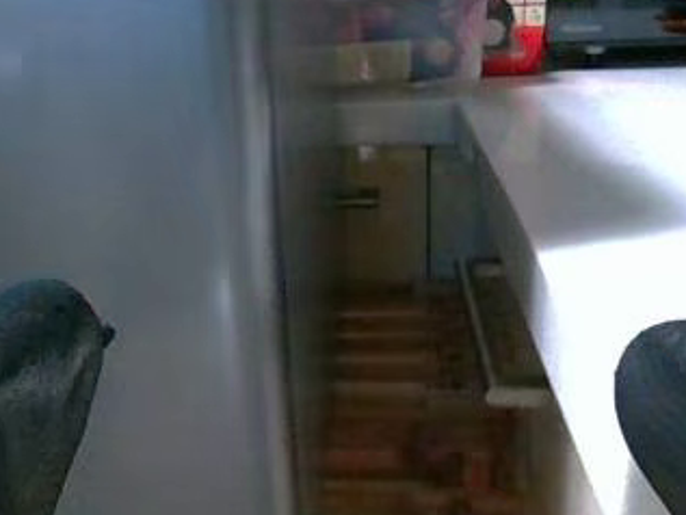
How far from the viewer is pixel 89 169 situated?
0.842 ft

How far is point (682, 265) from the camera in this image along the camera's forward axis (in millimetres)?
293

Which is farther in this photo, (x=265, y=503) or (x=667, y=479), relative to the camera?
(x=265, y=503)

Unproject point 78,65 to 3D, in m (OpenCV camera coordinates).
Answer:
(-0.077, -0.056, 0.248)

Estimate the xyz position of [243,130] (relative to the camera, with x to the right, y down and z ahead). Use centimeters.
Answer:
(-3.1, -3.9, 26.5)

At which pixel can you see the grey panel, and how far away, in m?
(81,195), 0.259 m

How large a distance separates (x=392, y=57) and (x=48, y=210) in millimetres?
532

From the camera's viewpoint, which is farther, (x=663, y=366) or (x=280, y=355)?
(x=280, y=355)

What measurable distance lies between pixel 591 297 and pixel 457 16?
1.740 feet

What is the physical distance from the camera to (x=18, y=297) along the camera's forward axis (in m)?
0.087

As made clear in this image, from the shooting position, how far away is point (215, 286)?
275 mm

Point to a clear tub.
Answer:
(394,9)

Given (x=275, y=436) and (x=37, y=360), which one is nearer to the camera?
(x=37, y=360)

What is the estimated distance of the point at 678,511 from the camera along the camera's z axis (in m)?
0.096

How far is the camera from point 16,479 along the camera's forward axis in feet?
0.247

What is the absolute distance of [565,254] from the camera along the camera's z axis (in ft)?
0.994

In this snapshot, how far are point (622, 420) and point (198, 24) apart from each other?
0.186 metres

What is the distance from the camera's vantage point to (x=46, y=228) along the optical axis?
262 mm

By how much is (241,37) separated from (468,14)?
532 mm
